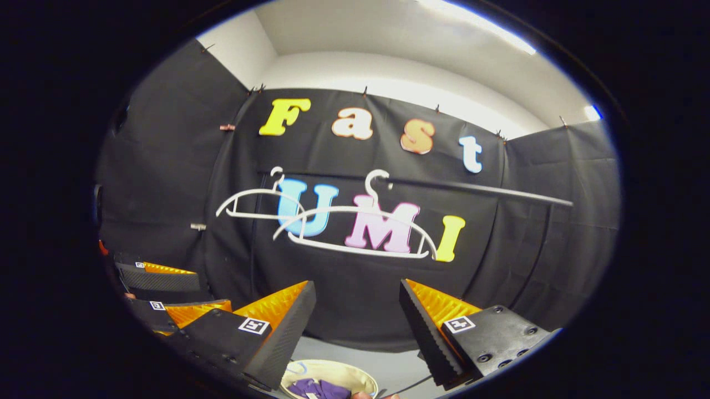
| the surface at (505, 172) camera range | 93 cm |
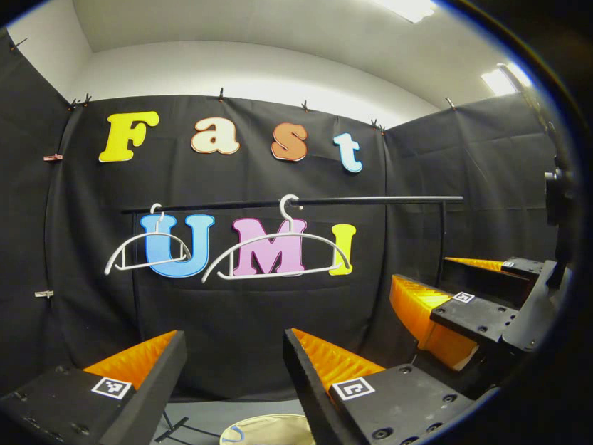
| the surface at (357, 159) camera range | 130 cm |
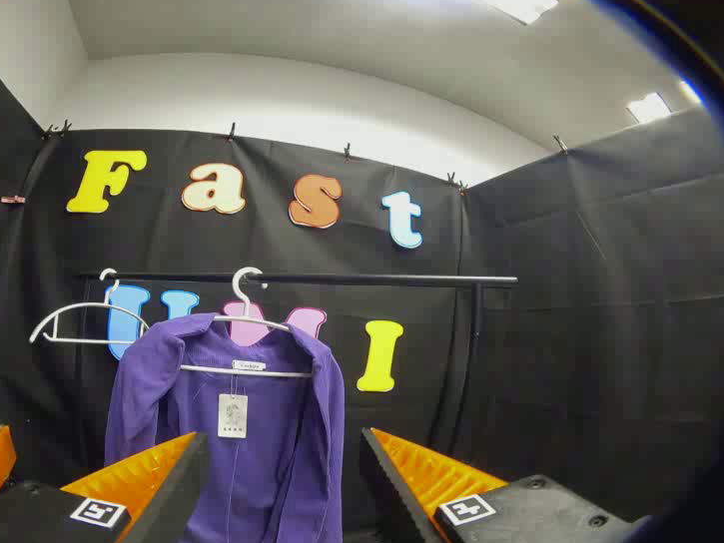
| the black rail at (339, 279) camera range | 48 cm |
